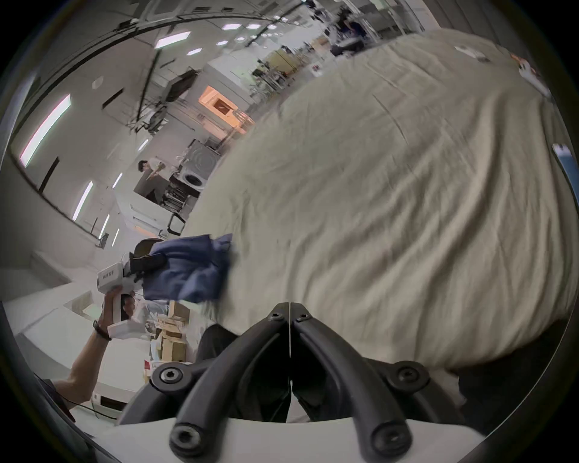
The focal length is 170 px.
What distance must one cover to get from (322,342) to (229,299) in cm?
28.8

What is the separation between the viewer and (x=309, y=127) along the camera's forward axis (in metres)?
0.400

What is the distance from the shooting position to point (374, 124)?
24.3 cm

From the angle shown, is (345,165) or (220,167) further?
(220,167)

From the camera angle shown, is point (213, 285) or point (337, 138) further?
point (213, 285)

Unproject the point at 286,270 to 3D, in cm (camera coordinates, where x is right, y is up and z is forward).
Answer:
(-0.4, -5.6, 24.1)

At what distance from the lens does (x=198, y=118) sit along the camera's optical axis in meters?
5.757

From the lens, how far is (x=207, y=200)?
863 millimetres

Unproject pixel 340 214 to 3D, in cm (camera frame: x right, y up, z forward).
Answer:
(6.7, 2.2, 22.0)

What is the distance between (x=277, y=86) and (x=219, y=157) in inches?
159.67

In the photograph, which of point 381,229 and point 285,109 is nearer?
point 381,229

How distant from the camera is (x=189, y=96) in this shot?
197.93 inches

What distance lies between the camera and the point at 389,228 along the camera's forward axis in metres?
0.165

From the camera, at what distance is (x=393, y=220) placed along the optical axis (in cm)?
16.5

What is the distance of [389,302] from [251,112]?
705.8cm

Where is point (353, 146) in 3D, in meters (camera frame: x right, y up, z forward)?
(0.110, 0.147, 0.258)

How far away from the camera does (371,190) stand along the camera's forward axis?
0.201 meters

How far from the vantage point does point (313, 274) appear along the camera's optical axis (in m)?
0.208

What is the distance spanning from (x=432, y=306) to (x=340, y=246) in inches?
4.82

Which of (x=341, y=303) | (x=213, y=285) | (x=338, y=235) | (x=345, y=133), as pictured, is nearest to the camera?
(x=341, y=303)

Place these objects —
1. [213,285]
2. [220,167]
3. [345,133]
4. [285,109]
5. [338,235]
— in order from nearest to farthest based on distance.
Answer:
1. [338,235]
2. [345,133]
3. [213,285]
4. [285,109]
5. [220,167]

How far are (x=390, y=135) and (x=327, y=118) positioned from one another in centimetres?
21.1

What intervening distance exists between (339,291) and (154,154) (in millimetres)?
8289
